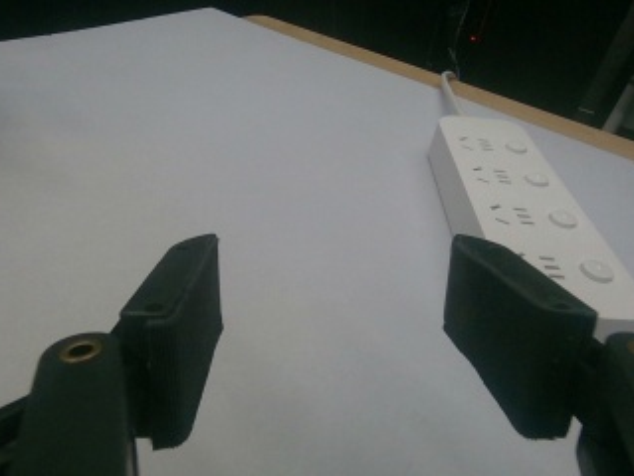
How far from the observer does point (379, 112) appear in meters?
0.417

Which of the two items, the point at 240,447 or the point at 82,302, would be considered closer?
the point at 240,447

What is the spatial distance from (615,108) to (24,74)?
1.698 meters

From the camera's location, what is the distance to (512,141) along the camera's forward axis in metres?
0.317

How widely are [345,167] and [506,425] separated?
0.207 metres

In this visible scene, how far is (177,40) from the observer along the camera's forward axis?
1.747 feet

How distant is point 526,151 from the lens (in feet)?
1.022

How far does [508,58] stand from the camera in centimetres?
176.6

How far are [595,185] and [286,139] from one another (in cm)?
24.4

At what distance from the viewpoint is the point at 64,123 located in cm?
34.5

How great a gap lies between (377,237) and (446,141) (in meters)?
0.096

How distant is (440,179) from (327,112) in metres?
0.144

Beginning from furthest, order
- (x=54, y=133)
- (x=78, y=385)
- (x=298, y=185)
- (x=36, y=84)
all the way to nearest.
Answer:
(x=36, y=84) > (x=54, y=133) > (x=298, y=185) > (x=78, y=385)

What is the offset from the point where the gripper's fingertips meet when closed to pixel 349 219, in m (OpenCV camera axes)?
(0.020, -0.019, 0.172)

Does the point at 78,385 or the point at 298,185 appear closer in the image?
the point at 78,385

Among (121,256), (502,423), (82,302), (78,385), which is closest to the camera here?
(78,385)

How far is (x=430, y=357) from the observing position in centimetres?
20.8

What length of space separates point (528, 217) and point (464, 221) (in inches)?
1.31

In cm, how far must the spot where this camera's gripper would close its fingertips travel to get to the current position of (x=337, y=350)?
10.4

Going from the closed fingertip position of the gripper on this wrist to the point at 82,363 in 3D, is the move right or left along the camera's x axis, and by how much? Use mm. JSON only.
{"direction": "left", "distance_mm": 35}

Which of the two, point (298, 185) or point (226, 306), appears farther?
point (298, 185)

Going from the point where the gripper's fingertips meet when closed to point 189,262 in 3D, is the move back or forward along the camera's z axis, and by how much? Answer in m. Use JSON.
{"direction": "back", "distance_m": 0.026}

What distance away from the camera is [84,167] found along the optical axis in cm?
29.9

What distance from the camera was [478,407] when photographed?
191mm

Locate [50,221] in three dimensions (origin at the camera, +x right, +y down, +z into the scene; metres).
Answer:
(-0.163, -0.010, 0.251)

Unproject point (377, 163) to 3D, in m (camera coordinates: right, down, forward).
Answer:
(0.047, -0.058, 0.343)

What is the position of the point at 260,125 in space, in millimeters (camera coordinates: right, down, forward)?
(-50, -98, 375)
